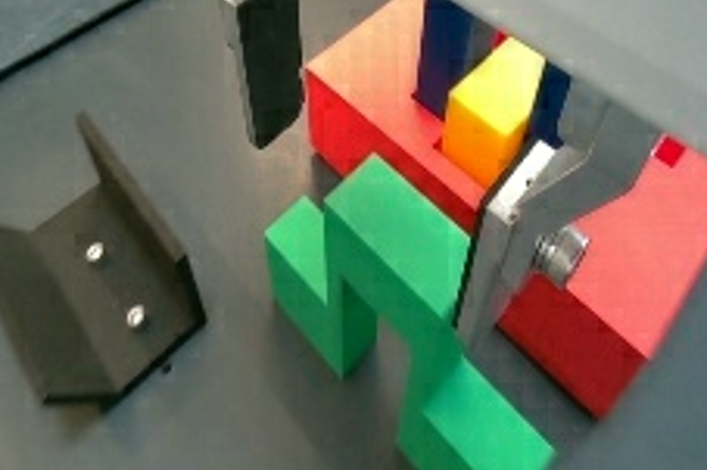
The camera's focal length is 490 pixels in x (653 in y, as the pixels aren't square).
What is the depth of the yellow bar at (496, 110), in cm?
24.2
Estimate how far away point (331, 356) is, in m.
0.267
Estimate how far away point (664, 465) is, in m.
0.249
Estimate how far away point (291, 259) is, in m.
0.252
